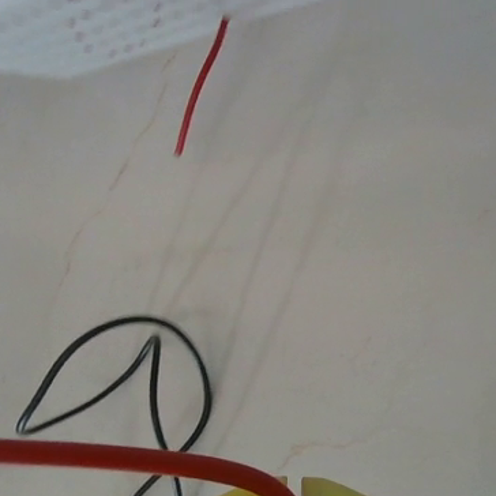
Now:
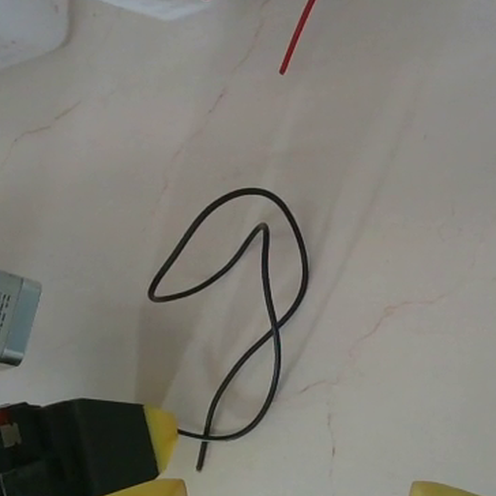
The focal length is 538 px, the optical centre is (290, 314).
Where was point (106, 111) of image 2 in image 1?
[10, 175]
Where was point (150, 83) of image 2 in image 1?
[52, 148]
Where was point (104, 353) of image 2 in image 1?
hidden
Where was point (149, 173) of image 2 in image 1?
[51, 253]
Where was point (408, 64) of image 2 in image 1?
[321, 152]
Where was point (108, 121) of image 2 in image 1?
[11, 188]
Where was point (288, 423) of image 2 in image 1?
out of view
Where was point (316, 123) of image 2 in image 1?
[221, 214]
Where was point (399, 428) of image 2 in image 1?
out of view
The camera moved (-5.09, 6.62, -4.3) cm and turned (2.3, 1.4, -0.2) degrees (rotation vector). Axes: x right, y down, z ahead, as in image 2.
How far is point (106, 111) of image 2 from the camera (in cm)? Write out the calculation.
Match in image 1: (10, 175)
Lens distortion: small
Corrected for the turn = (10, 175) rotated by (-2.3, -1.4, 0.2) degrees = (-4, 195)
Disparity in x = -4 - 106 = -110 px
Pixels from centre = -4 - 290 = -294 px
Depth = (focal length * move right - pixels from centre * move ahead) / disparity = (538 * (-5.09) - (-294) * (-4.3)) / (-110) = (-2738.42 - 1264.2) / (-110) = -4002.62 / (-110) = 36.4 cm
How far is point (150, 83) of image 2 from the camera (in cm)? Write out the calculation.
Match in image 1: (52, 148)
Lens distortion: small
Corrected for the turn = (52, 148) rotated by (-2.3, -1.4, 0.2) degrees = (40, 169)
Disparity in x = 40 - 150 = -110 px
Pixels from centre = 40 - 290 = -250 px
Depth = (focal length * move right - pixels from centre * move ahead) / disparity = (538 * (-5.09) - (-250) * (-4.3)) / (-110) = (-2738.42 - 1075) / (-110) = -3813.42 / (-110) = 34.7 cm
